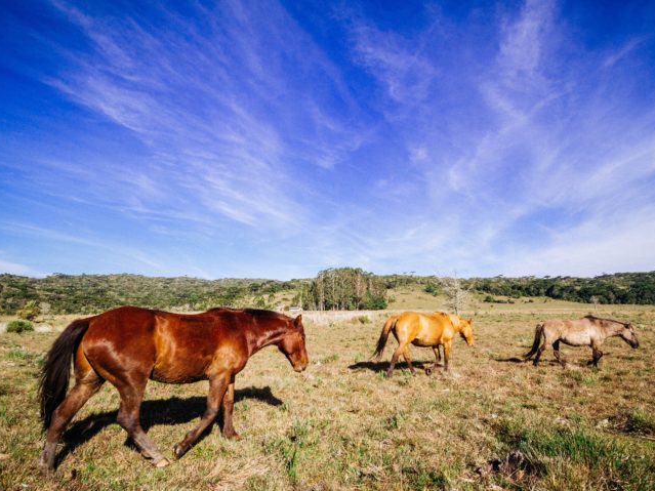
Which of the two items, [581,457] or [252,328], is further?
[252,328]

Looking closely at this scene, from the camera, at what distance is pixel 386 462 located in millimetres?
4758

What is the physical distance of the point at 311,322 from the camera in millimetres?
37035

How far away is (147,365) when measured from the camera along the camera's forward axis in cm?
518

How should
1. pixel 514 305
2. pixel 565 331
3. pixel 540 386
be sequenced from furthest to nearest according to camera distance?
pixel 514 305 > pixel 565 331 > pixel 540 386

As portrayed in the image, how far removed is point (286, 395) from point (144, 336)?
4.74 metres

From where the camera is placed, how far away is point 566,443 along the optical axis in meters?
4.30

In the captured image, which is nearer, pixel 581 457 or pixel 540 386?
pixel 581 457

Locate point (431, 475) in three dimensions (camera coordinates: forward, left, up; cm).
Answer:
(433, -148, -323)

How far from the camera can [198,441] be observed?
5978 mm

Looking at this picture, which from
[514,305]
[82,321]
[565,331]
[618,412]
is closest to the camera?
[82,321]

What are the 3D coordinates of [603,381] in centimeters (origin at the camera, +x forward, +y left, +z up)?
(925, -880, -438)

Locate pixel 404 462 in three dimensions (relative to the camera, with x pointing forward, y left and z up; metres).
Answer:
(4.69, -1.19, -3.28)

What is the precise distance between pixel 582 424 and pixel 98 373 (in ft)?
27.6

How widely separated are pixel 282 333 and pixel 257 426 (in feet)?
5.90

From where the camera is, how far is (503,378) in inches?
389

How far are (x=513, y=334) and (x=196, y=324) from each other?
2289 centimetres

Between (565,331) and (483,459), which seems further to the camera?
(565,331)

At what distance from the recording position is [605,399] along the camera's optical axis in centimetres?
755

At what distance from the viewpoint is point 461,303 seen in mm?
51901

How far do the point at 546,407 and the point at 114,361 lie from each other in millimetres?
8941

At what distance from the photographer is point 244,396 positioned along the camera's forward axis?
341 inches

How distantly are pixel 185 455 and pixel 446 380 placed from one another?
7.58 m
